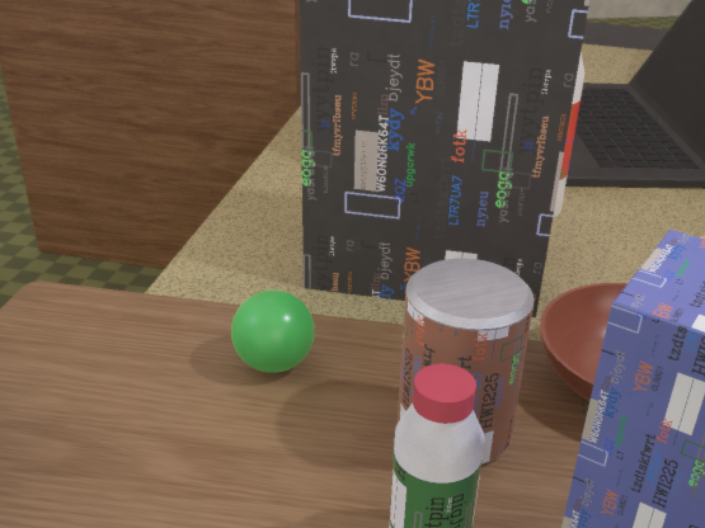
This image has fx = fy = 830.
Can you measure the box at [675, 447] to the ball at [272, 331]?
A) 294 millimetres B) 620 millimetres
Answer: A)
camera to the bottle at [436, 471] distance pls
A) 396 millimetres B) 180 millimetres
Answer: A)
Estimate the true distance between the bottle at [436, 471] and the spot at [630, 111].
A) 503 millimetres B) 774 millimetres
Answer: B)
